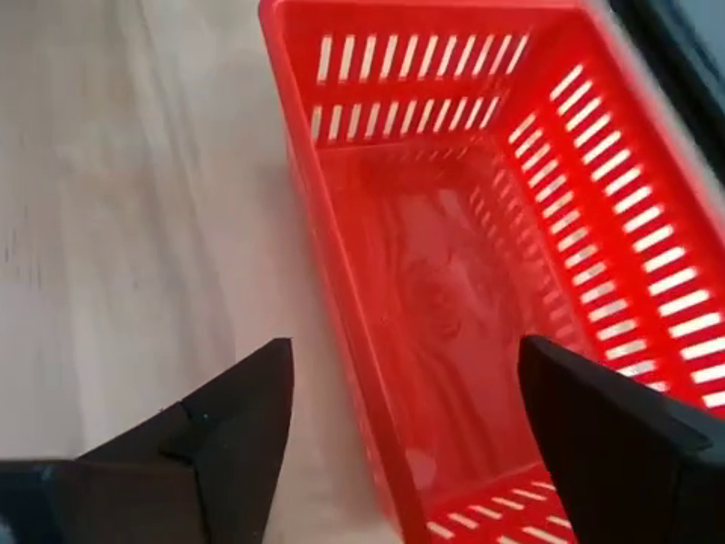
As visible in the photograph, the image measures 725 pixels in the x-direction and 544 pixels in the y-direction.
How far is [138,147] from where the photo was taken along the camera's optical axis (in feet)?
0.54

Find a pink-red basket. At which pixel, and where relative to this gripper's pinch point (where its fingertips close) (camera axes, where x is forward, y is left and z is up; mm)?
(508, 227), offset (78, -44, 36)

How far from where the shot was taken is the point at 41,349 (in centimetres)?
13.2

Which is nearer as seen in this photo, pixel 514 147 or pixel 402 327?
pixel 402 327

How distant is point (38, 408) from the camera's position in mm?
127

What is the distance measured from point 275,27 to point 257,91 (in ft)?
0.20

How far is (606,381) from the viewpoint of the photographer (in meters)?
0.08

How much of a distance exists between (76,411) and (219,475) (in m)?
0.09

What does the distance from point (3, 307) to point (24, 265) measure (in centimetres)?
1.3

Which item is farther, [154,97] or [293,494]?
[154,97]

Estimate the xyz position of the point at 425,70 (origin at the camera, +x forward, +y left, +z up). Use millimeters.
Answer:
(168, -21, 69)

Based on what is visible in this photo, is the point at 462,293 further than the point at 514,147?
No

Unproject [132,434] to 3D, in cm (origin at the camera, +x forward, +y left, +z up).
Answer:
(6.4, 3.0, -2.1)

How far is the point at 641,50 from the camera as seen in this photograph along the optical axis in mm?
255

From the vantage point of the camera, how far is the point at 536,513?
13.5 cm

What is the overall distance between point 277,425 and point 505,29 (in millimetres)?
146

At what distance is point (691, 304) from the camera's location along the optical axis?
0.14 metres

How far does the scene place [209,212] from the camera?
160mm
